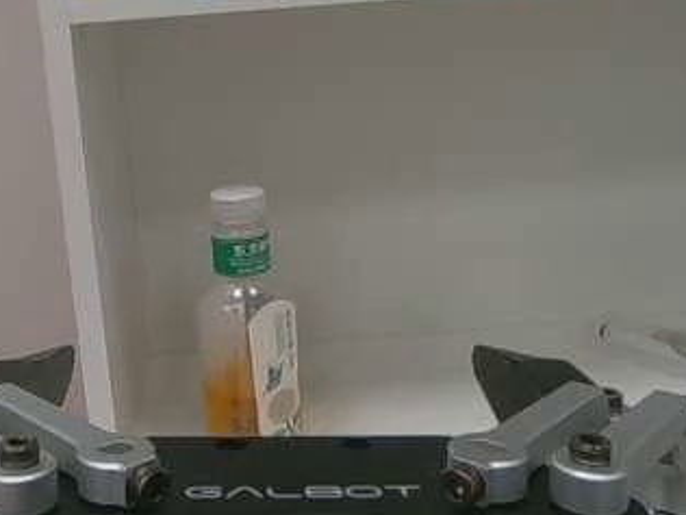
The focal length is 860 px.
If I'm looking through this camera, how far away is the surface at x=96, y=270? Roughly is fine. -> Depth: 55cm.
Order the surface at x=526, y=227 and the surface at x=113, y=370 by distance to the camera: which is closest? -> The surface at x=113, y=370 is the nearer one.
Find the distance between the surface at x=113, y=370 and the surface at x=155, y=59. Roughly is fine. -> Roughly 29cm.
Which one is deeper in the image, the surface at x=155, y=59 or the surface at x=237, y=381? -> It's the surface at x=155, y=59.
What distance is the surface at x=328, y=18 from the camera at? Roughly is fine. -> That's 75cm.
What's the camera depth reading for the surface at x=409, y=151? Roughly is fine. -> It's 80cm away.
